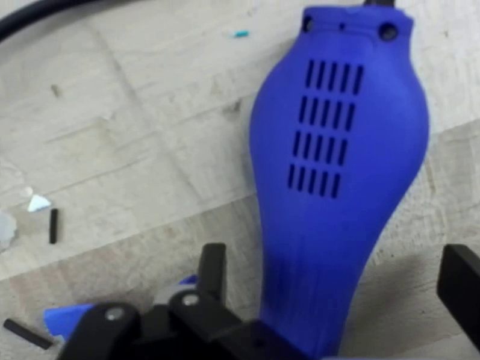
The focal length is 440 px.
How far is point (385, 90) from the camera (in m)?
0.121
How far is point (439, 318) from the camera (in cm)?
19.5
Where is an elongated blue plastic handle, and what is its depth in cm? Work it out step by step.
Pixel: (339, 122)
Endpoints: (250, 136), (398, 203)
Size in the image = sqrt((398 - 250)^2 + (203 - 136)^2) = 162 px
True size: about 5.1 cm
Depth = focal length * true size / size in the image = 440 * 5.1 / 162 = 13.9 cm
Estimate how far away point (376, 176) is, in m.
0.128
